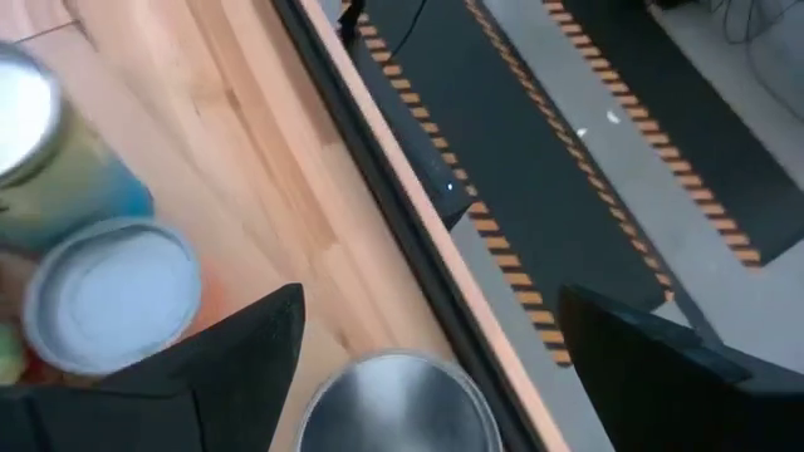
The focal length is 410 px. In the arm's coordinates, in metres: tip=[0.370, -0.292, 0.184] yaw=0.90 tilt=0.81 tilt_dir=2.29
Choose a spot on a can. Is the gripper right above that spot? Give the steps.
Can: at (70, 187)
Going straight down, the gripper lands at: (365, 368)
Error right in the image: about -0.137 m
Error up in the image: about 0.057 m
Image right, in the arm's axes = (cos(yaw), sin(yaw)) = (cos(0.90), sin(0.90)) = (0.622, 0.783)
Image up, in the arm's axes = (-sin(yaw), cos(yaw)) = (-0.783, 0.622)
Move = error right * image right + error up * image up = -0.137 * (0.622, 0.783) + 0.057 * (-0.783, 0.622) = (-0.130, -0.072) m
Goal = tip + move = (0.370, -0.292) + (-0.130, -0.072) = (0.240, -0.364) m
Distance to move = sqrt((-0.130)^2 + (-0.072)^2) = 0.149 m
Lined up (within 0.02 m)? 0.149 >= 0.02, so no
